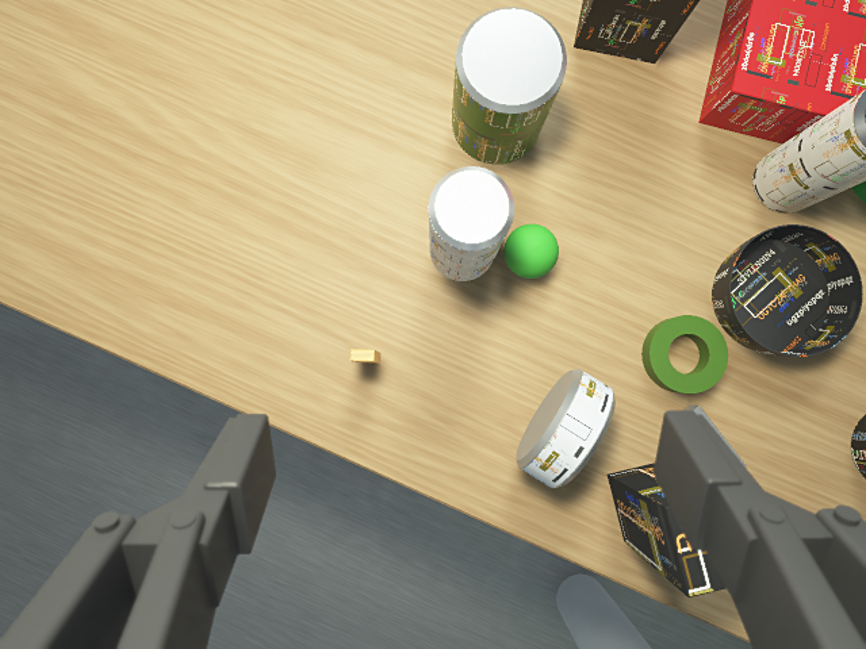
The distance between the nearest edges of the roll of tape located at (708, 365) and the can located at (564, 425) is 46 mm.
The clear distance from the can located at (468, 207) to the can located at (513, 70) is 48 mm.
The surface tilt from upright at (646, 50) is 0 degrees.
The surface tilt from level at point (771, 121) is 90 degrees.
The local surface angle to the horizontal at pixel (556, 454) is 28 degrees.
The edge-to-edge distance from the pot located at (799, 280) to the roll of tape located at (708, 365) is 8 mm.
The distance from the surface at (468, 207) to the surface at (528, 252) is 105 mm.
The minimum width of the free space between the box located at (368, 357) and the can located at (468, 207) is 80 mm.
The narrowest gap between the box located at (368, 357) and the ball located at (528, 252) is 122 mm.
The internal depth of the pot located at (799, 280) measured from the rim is 34 mm.
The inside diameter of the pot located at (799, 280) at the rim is 98 mm.
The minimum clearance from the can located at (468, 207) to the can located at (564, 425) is 99 mm.
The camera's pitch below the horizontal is 85 degrees.
